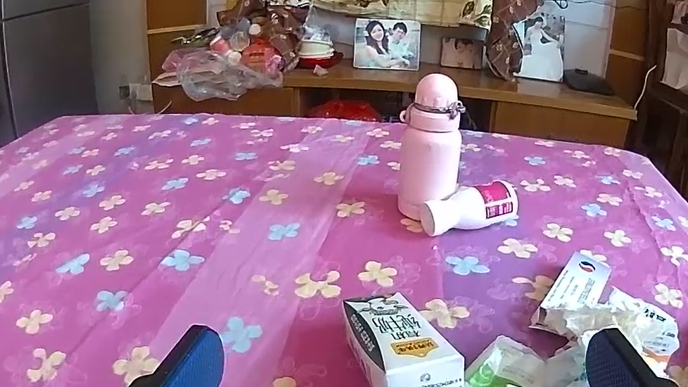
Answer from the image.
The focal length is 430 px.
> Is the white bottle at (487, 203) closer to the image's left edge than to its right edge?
no
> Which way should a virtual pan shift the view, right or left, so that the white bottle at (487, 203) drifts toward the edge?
left
